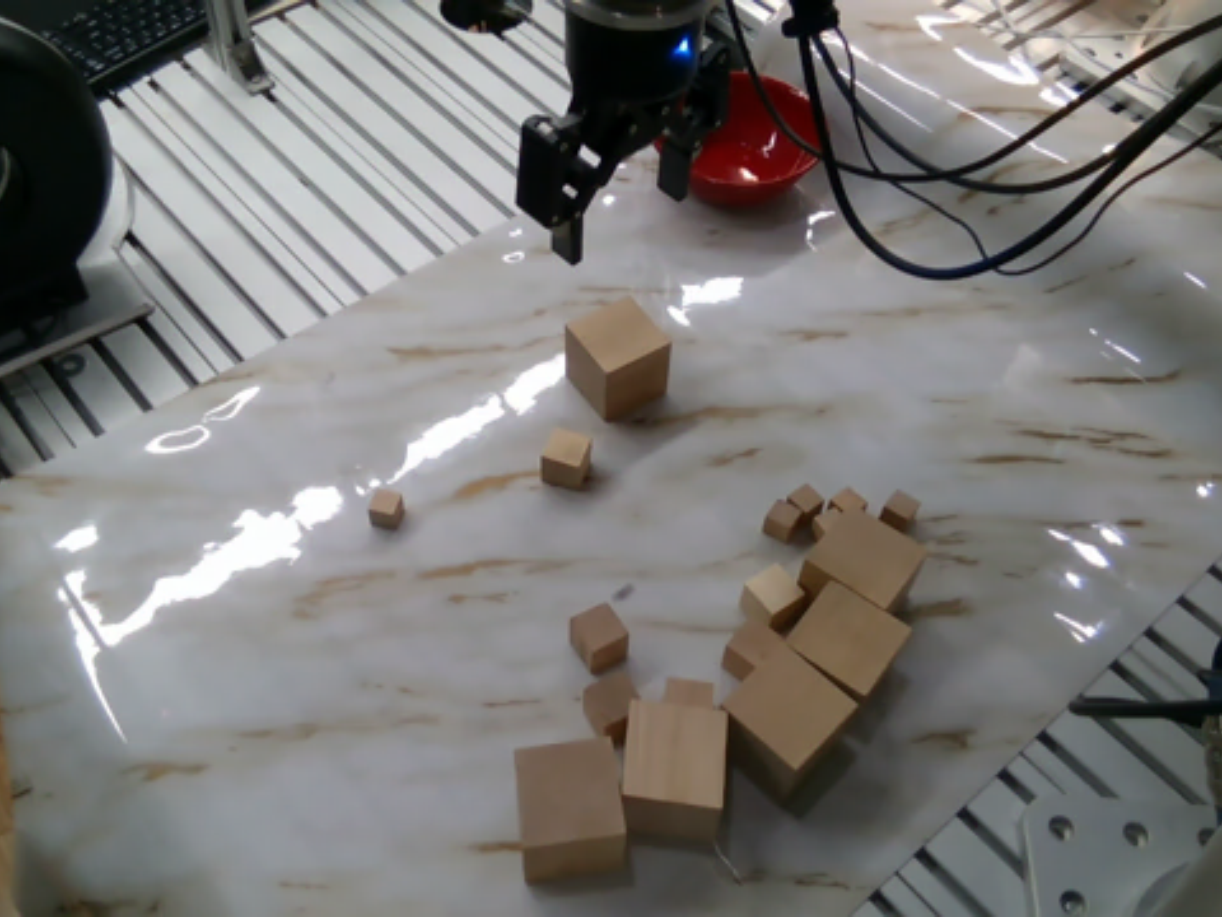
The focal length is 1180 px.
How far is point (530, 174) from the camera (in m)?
0.669
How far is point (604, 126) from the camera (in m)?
0.665
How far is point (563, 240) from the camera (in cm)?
71.4
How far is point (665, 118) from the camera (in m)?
0.684
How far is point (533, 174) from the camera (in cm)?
66.7
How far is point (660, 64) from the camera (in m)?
0.625
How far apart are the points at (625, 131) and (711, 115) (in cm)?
8.6
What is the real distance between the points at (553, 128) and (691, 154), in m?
0.130
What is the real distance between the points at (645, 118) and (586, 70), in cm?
6.0
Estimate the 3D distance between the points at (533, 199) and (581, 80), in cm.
7.4
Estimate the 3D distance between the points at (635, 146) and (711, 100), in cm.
6.2
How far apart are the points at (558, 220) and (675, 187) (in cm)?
10.2
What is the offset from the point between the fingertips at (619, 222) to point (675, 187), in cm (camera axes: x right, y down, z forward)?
3.6, -2.5, 0.8
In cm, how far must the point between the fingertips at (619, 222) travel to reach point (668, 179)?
4.5
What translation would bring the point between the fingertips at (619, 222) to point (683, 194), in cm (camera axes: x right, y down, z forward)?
4.1, -2.0, 0.9
